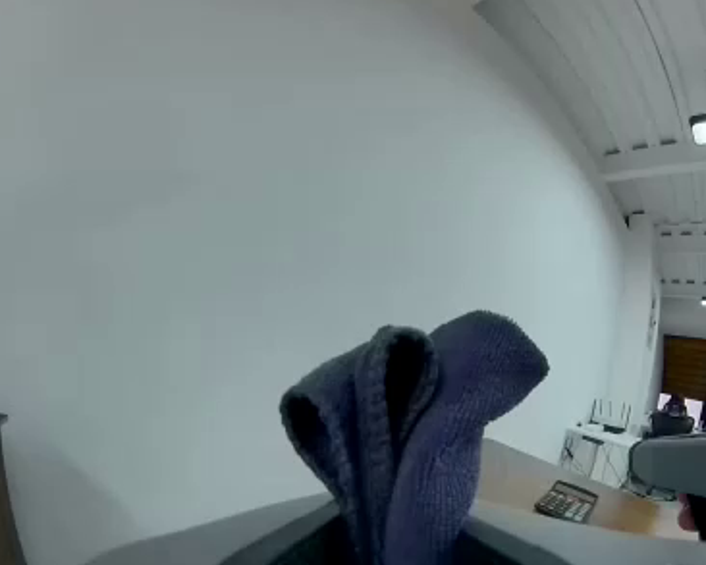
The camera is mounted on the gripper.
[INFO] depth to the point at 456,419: 6.8 cm
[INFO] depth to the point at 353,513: 6.4 cm
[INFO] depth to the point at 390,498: 6.3 cm
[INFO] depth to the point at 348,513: 6.5 cm
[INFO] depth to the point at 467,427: 6.7 cm
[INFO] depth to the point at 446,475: 6.1 cm
